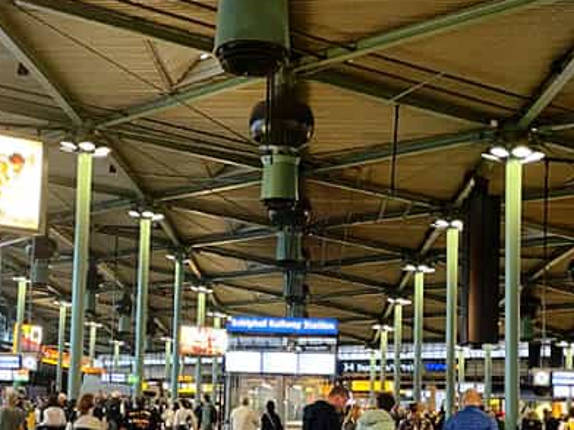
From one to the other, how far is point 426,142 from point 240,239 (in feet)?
43.1

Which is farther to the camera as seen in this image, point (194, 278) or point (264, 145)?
point (194, 278)

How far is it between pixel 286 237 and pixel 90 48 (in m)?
8.04

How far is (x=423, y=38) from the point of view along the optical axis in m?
17.7

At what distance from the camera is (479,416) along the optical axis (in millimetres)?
9225

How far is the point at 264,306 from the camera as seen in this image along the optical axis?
58001 mm

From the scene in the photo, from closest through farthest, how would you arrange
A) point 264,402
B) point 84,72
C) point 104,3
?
1. point 104,3
2. point 84,72
3. point 264,402

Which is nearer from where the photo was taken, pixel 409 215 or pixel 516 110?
pixel 516 110

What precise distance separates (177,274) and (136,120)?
13.8 meters

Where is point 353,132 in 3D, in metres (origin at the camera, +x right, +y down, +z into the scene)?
(1.51, -1.88, 24.04)

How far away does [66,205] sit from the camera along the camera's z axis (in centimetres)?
3382

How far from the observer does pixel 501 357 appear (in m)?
65.1

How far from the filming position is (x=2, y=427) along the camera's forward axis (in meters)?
14.2

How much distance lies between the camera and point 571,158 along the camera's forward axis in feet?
80.2

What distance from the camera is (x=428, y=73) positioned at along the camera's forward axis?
19.8m

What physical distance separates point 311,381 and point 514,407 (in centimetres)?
824

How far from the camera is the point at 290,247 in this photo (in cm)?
2512

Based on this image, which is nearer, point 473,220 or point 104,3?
point 104,3

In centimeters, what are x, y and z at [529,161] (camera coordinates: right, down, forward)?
(538, -118, 2352)

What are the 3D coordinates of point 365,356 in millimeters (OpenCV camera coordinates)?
(5735, 10375, 76465)

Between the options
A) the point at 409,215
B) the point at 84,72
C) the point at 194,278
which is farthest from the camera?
the point at 194,278

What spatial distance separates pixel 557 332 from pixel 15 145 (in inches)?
2146

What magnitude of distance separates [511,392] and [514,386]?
26 centimetres
